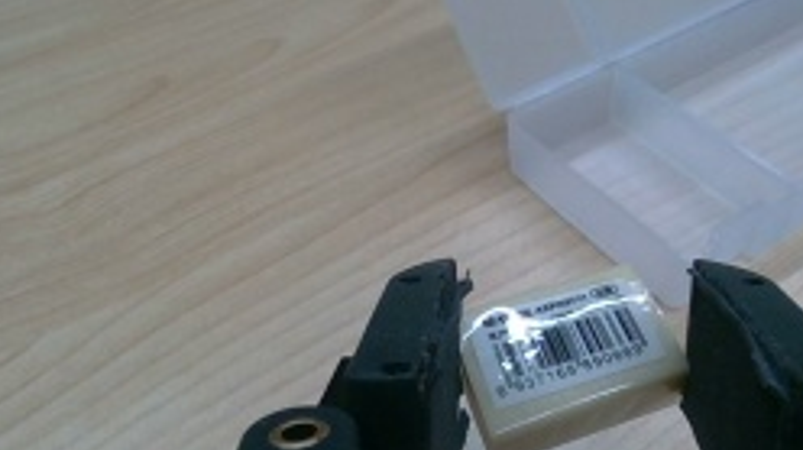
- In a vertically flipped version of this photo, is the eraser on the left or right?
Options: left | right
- right
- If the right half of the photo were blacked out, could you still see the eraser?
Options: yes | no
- no
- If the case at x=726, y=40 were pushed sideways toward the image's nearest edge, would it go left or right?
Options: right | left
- right
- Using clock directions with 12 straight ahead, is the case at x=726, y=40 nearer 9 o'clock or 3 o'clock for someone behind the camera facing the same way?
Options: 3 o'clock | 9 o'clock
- 3 o'clock
